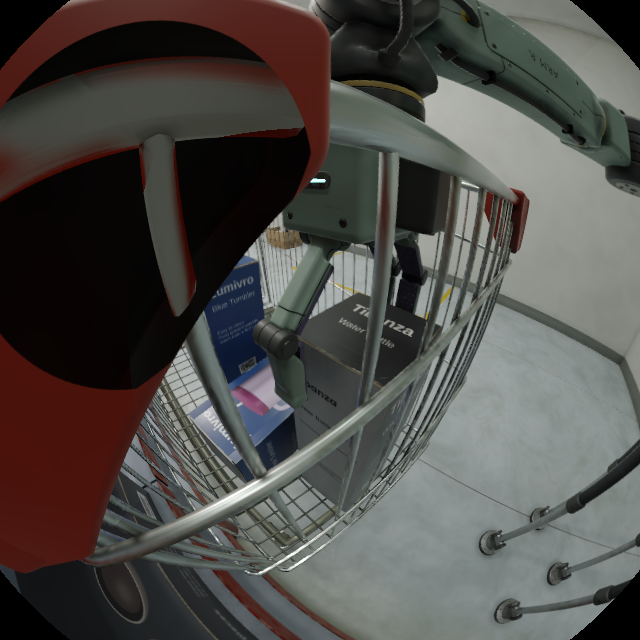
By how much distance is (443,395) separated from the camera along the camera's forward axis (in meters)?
0.18

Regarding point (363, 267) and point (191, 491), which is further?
point (363, 267)

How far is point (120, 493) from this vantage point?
18.3 cm

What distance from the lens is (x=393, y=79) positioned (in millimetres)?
70

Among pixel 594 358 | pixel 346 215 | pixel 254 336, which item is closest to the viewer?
pixel 346 215

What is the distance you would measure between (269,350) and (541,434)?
1365mm

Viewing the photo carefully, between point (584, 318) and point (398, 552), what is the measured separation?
230.6 cm

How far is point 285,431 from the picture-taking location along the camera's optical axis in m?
0.30

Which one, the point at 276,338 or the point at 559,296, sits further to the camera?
the point at 559,296

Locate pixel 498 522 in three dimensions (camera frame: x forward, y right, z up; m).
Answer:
(0.479, 0.626, -0.711)

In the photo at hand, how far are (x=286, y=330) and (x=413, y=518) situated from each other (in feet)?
2.79

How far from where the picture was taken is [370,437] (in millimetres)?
147

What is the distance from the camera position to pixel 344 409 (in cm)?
15.5

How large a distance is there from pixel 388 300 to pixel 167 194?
0.21 meters

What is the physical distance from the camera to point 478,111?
1206 millimetres

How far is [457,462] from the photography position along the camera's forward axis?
729 millimetres

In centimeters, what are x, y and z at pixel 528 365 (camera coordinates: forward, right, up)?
(114.9, 133.5, -29.1)

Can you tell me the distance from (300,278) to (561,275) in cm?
238.1

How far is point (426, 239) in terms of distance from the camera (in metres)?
2.14

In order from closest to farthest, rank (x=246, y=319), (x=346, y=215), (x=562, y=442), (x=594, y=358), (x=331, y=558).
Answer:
(x=346, y=215), (x=246, y=319), (x=331, y=558), (x=562, y=442), (x=594, y=358)

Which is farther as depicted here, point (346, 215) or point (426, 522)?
point (426, 522)

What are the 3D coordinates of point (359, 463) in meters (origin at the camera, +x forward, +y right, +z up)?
(0.172, 0.032, -0.116)

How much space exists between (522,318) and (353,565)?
2.18m
